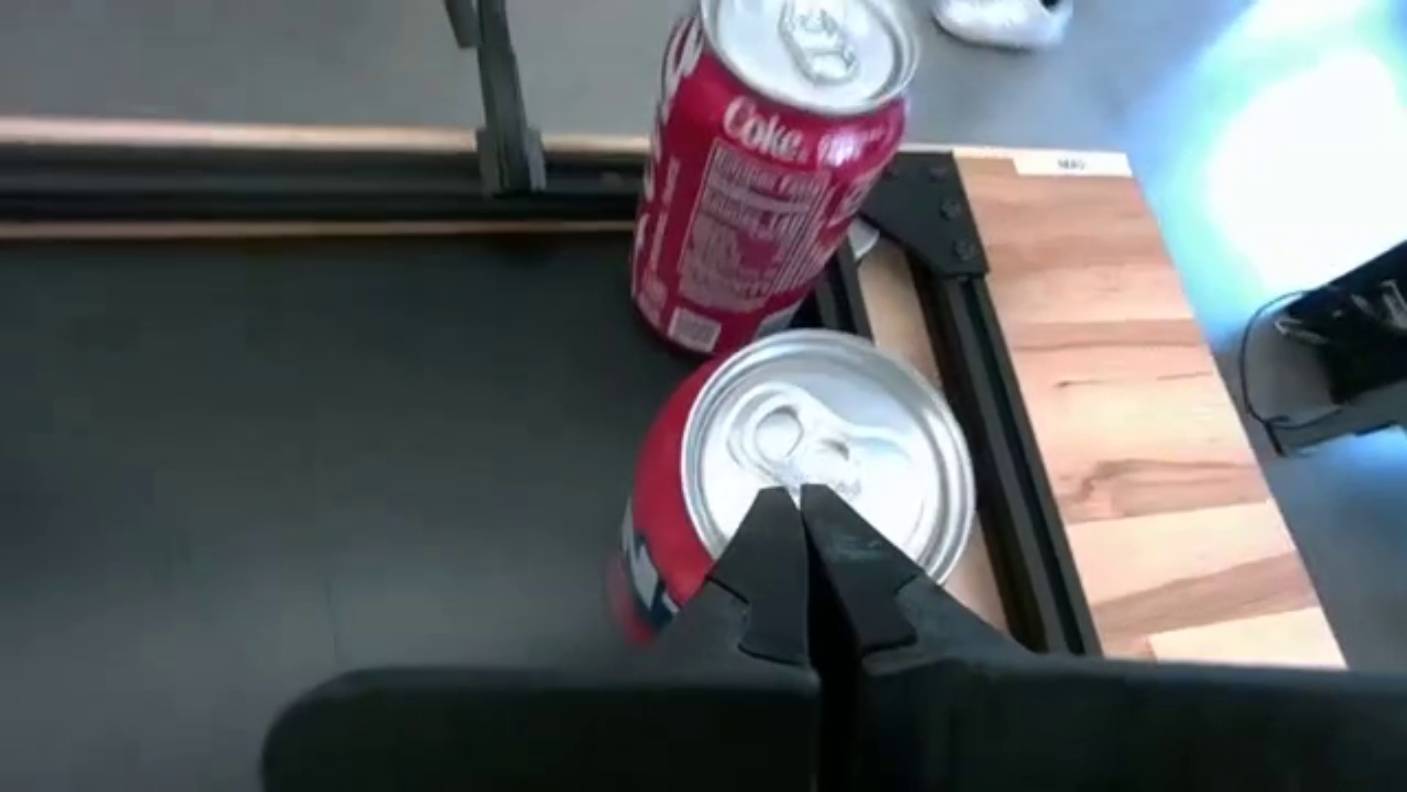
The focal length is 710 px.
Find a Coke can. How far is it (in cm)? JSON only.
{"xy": [799, 414], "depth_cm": 13.2}
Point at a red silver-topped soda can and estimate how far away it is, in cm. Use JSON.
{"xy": [788, 69], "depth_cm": 16.6}
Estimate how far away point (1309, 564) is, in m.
1.191
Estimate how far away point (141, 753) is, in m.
0.192
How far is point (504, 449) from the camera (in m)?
0.246
